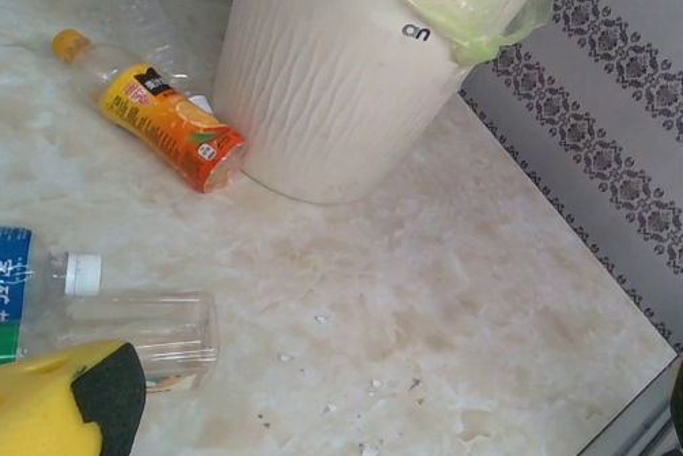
Which is nearer the right edge of the frame, the orange juice bottle at 204,150 or the white cap at 83,267? the orange juice bottle
To find the orange juice bottle at 204,150 in the image after spotting the white cap at 83,267, should I look left or right? right
